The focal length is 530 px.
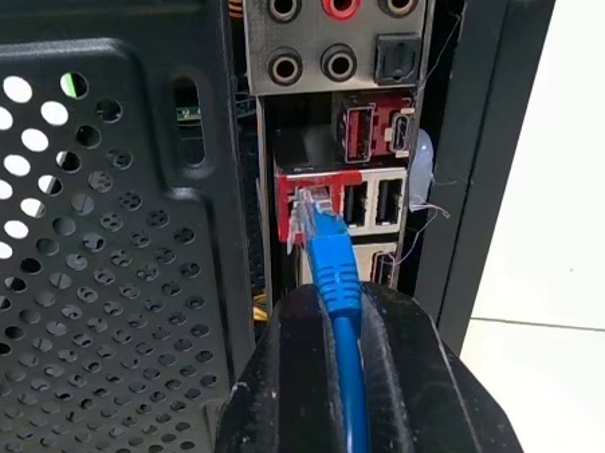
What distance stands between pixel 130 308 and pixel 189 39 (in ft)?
0.24

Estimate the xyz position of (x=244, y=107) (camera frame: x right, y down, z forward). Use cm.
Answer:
(-1.3, -2.7, 12.3)

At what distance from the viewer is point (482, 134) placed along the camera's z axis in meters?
0.13

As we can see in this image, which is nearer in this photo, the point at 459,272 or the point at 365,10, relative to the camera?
the point at 365,10

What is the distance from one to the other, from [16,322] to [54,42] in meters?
0.07

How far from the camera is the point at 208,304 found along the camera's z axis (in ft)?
0.47

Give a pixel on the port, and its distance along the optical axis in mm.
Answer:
(302, 197), 129 mm

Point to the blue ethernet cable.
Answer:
(333, 283)

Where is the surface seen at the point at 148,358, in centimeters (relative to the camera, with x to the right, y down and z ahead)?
(-4.5, 3.9, 15.2)

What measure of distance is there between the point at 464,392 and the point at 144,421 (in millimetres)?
132

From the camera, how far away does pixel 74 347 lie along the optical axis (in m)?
0.14

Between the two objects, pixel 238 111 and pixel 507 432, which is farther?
pixel 238 111

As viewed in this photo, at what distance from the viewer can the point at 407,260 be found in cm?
15.1

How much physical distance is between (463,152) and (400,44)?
32mm

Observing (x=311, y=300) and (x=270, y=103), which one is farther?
(x=270, y=103)

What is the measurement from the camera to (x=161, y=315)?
0.14 meters

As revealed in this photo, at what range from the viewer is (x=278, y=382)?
66 millimetres

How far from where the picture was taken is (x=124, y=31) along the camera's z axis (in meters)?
0.10

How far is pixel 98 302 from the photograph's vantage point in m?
0.14
